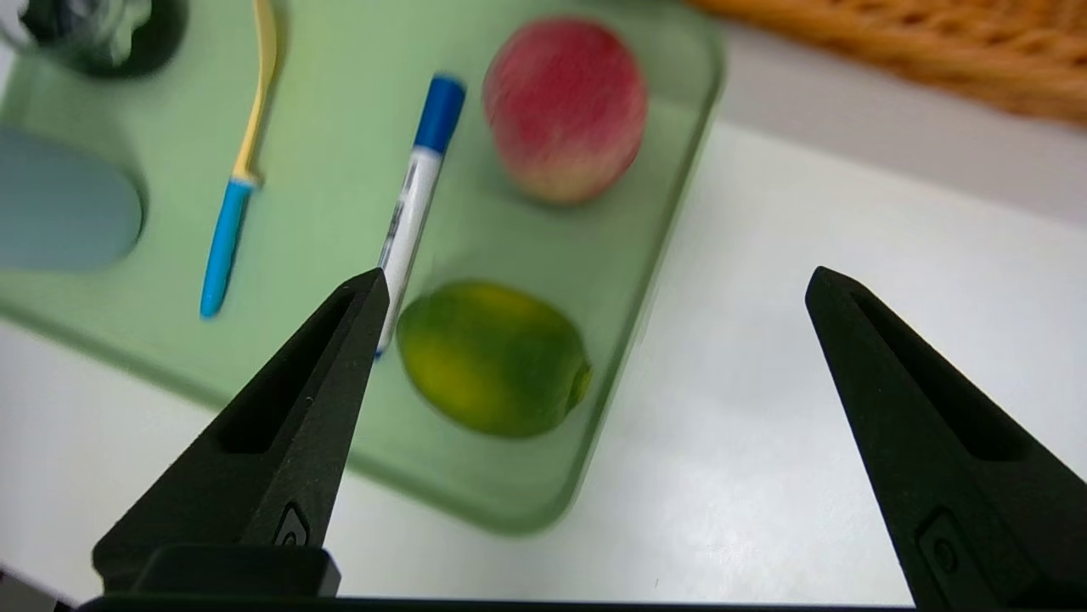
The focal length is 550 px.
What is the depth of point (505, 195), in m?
0.282
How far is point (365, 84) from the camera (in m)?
0.295
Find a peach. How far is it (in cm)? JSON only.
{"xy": [563, 108], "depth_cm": 21.0}
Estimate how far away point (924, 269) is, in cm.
25.2
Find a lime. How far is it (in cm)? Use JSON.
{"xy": [492, 358], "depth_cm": 21.5}
